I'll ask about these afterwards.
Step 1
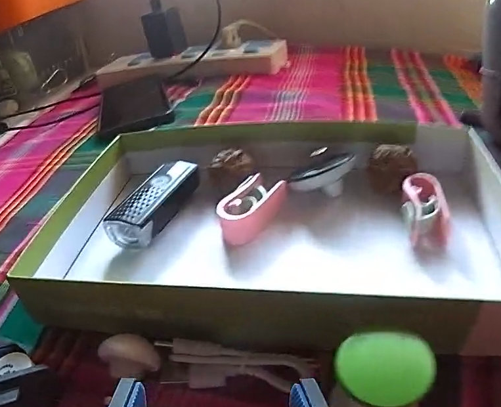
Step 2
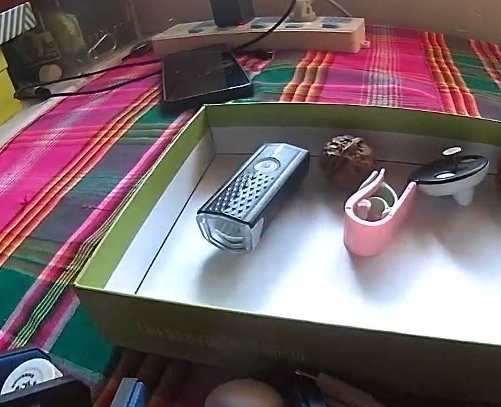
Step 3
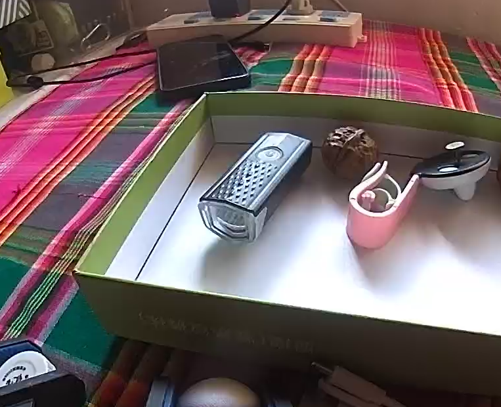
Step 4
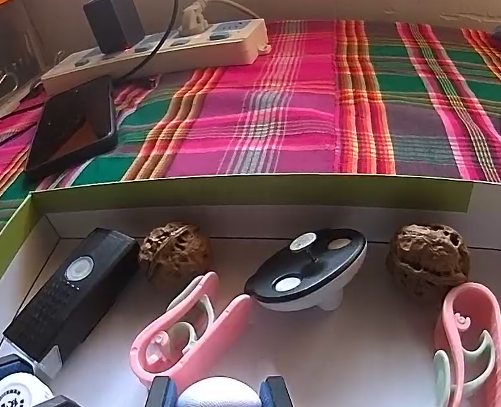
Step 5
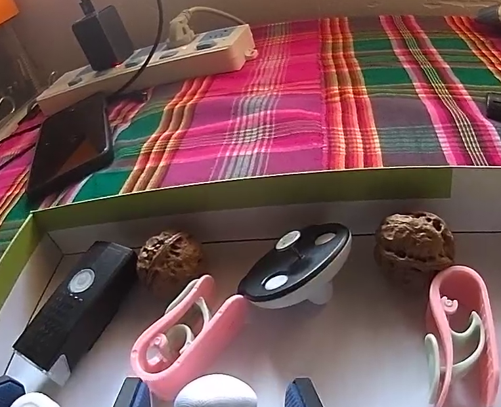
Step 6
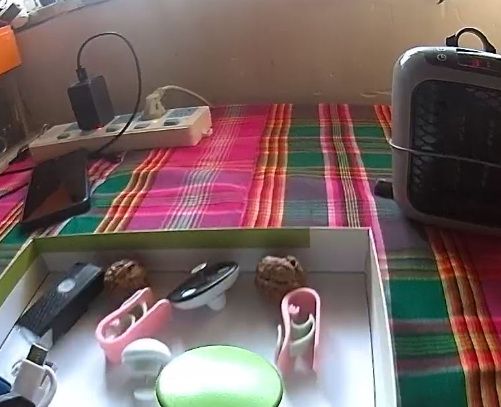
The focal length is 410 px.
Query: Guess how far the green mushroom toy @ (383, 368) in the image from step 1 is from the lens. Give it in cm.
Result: 11.7cm, roughly.
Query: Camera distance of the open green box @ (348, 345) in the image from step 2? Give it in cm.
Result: Roughly 10.7cm from the viewpoint.
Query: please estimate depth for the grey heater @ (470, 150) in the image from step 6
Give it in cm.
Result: 24.7cm or so.
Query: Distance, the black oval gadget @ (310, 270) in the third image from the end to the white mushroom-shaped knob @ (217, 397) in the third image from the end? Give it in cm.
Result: roughly 5.3cm
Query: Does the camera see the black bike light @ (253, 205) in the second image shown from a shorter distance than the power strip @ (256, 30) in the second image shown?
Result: yes
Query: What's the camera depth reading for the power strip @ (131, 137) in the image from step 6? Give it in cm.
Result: The depth is 47.9cm.
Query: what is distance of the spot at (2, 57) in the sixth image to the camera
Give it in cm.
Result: Looks like 53.8cm.
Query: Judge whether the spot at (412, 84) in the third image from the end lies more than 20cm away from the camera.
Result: yes
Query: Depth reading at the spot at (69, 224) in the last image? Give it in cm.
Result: That's 34.8cm.
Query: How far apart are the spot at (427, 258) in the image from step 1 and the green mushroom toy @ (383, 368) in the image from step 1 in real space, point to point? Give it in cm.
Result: That's roughly 9.3cm.
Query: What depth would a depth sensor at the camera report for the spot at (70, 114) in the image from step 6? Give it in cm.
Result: The depth is 65.6cm.
